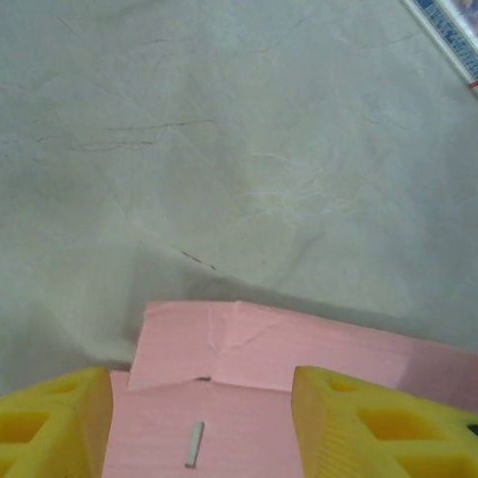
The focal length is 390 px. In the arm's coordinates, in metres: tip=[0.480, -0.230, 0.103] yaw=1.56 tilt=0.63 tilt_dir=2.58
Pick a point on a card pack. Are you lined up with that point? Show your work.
Card pack: pixel (473, 45)
Where the gripper would land if it went straight down: (135, 337)
Error right in the picture ≈ 0.178 m
Error up in the picture ≈ 0.147 m
Picture right, in the arm's axes = (cos(yaw), sin(yaw)) = (cos(1.56), sin(1.56)) = (0.011, 1.000)
Picture up, in the arm's axes = (-sin(yaw), cos(yaw)) = (-1.000, 0.011)
Move = error right * picture right + error up * picture up = 0.178 * (0.011, 1.000) + 0.147 * (-1.000, 0.011) = (-0.145, 0.180) m
Target = tip + move = (0.480, -0.230) + (-0.145, 0.180) = (0.335, -0.050) m
Distance to move = sqrt((-0.145)^2 + 0.180^2) = 0.231 m
Lined up (within 0.02 m)? 0.231 >= 0.02, so no
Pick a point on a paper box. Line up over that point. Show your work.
Paper box: pixel (284, 349)
Where the gripper would land if it went straight down: (135, 337)
Error right in the picture ≈ 0.071 m
Error up in the picture ≈ -0.010 m
Picture right, in the arm's axes = (cos(yaw), sin(yaw)) = (cos(1.56), sin(1.56)) = (0.011, 1.000)
Picture up, in the arm's axes = (-sin(yaw), cos(yaw)) = (-1.000, 0.011)
Move = error right * picture right + error up * picture up = 0.071 * (0.011, 1.000) + (-0.010) * (-1.000, 0.011) = (0.011, 0.071) m
Target = tip + move = (0.480, -0.230) + (0.011, 0.071) = (0.491, -0.159) m
Distance to move = sqrt(0.011^2 + 0.071^2) = 0.072 m
Lined up before moving (within 0.02 m)? 0.072 >= 0.02, so no
